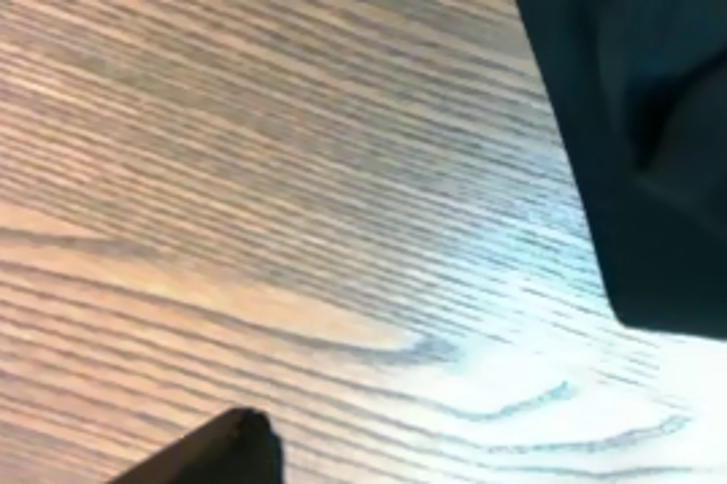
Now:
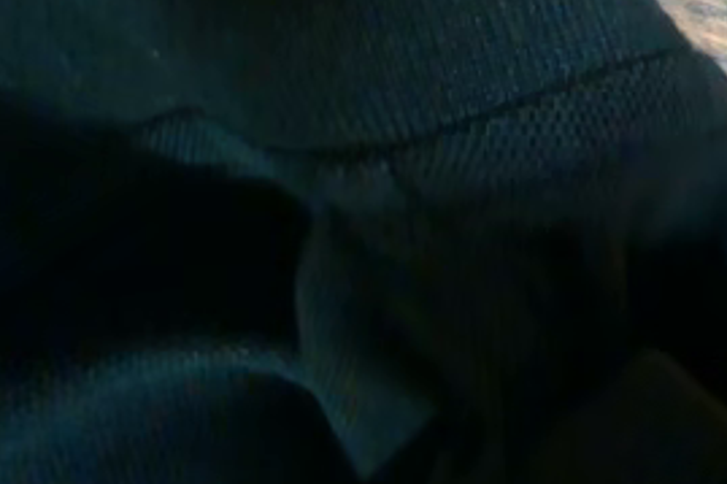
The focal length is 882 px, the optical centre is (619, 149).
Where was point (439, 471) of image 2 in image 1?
on the gripper
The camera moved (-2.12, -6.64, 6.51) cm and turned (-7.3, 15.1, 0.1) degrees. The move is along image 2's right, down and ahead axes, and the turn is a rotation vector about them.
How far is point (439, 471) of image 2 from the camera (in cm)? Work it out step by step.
Same point in image 1: it moves with the camera, so can't triangulate
Depth ≈ 7.9 cm
